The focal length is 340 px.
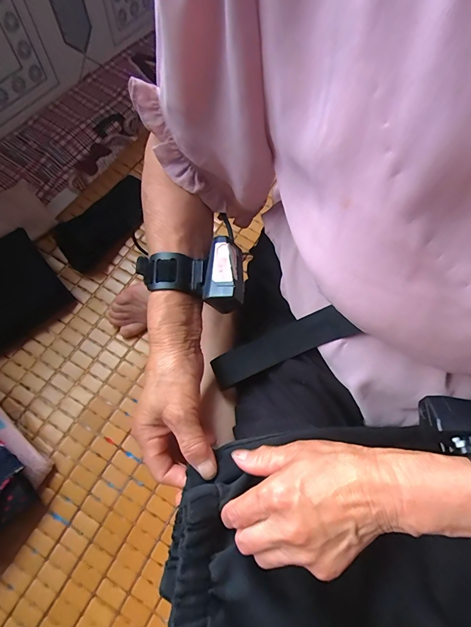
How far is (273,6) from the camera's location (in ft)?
0.502

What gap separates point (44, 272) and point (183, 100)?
0.479 meters

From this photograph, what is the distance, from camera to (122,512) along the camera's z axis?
0.426 metres

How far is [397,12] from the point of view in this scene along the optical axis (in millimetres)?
122

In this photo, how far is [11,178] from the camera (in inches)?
23.73

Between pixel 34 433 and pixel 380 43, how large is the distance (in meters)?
0.531

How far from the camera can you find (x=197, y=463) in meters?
0.279

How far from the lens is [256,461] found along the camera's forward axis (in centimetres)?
26.9

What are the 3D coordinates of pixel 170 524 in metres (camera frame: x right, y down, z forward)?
(-0.080, 0.262, 0.425)

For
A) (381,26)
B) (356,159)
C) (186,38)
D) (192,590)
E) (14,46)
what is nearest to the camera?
(381,26)

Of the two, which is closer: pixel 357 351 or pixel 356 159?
pixel 356 159

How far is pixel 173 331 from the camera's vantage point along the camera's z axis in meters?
0.296

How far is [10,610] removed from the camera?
38.9 centimetres

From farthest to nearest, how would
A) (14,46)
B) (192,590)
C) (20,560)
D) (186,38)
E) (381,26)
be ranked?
(14,46)
(20,560)
(192,590)
(186,38)
(381,26)

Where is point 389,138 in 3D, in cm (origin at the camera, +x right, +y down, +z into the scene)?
(6.7, -7.6, 14.8)

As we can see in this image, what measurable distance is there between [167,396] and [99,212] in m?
0.419

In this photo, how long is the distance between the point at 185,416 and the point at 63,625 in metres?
0.327

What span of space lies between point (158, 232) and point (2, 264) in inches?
14.67

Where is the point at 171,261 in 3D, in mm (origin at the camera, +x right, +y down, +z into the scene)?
(-58, -47, 310)

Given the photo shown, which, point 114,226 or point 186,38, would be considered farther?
point 114,226

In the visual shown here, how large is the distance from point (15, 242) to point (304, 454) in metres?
0.524

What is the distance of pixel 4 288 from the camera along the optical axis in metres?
0.574

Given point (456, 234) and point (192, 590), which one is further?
point (192, 590)
